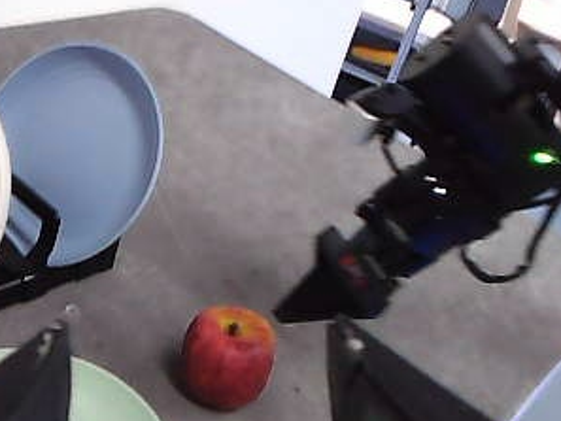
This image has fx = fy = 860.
(1) What depth does the camera see pixel column 34, row 129 at? Report lengths in cm.
Solution: 73.8 centimetres.
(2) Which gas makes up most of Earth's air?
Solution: Nitrogen
(3) Estimate how far from the lens the apple @ column 229, row 357 is. Report lengths in cm.
Solution: 63.2 centimetres.
(4) Judging from the image, how far is the apple @ column 229, row 357 from pixel column 257, row 331? Report lengths in cm.
Solution: 3.0 centimetres.
(5) Give me the direct distance from pixel column 439, row 138 to pixel column 395, row 376. Report lengths in cm.
Solution: 45.2 centimetres.
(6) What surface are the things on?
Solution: A plain grey surface
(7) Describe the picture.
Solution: A black robot arm reaches over a grey surface holding a red apple, a blue plate in a black rack and a pale green plate.
